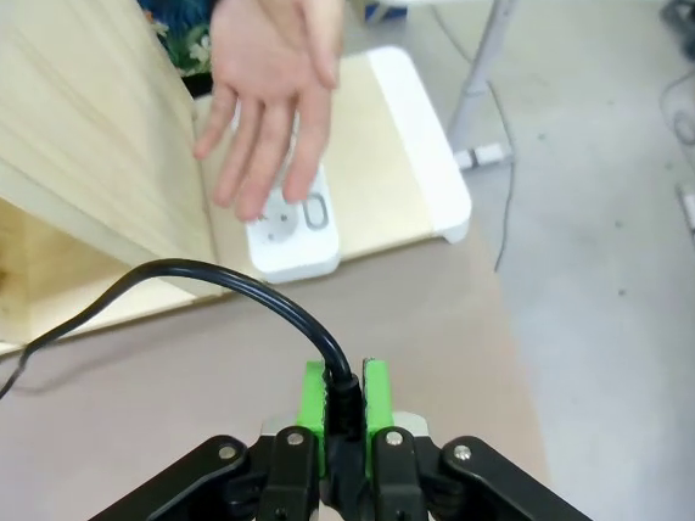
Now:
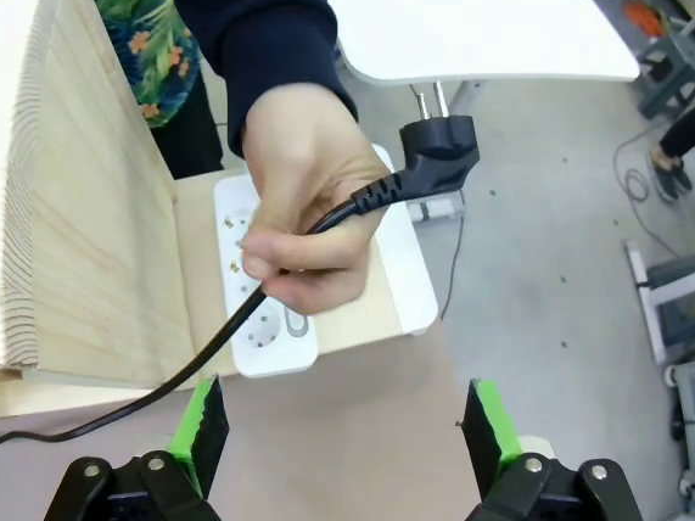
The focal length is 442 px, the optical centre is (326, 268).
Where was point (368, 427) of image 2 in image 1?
[404, 341]
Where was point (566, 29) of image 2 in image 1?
out of view
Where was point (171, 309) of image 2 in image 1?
[182, 205]
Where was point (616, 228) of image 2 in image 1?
[668, 172]
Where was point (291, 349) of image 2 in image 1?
[311, 245]
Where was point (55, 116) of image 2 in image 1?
out of view
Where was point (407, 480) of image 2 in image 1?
[449, 400]
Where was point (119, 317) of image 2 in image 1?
[105, 170]
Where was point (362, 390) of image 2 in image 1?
[396, 300]
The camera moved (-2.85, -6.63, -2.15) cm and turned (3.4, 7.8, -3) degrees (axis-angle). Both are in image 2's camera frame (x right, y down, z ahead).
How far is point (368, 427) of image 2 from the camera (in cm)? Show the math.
Match in image 1: (404, 341)
Lens distortion: too large to triangulate
Estimated depth ≈ 42.2 cm
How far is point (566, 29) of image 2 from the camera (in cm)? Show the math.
Match in image 1: out of view, so can't triangulate
Estimated depth ≈ 66.1 cm
